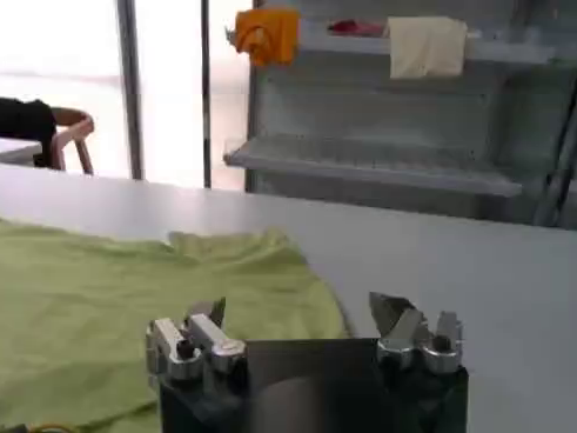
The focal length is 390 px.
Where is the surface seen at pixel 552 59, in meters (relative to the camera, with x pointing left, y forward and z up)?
(-0.702, 1.026, 0.416)

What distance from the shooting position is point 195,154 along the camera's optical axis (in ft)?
6.38

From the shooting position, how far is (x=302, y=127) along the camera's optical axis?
5.129 feet

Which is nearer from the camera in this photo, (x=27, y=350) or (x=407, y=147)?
(x=27, y=350)

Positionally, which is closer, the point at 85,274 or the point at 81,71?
the point at 85,274

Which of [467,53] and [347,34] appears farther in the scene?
[347,34]

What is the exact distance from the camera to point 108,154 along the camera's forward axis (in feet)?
6.83

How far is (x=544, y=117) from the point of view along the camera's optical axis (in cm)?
130.4

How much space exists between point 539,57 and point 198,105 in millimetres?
1379

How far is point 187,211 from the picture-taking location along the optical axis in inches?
24.10

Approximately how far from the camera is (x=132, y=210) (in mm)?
603

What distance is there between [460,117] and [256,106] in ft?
2.55

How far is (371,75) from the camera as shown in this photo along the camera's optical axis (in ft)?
4.73

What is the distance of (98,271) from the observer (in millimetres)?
423

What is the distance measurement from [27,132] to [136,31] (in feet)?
2.25

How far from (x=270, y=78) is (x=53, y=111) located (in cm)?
113.4

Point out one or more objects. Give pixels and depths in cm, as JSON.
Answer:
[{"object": "shirt", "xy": [87, 294], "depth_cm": 38.0}]

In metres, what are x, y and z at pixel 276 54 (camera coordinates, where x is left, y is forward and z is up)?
(0.034, 1.118, 0.460)
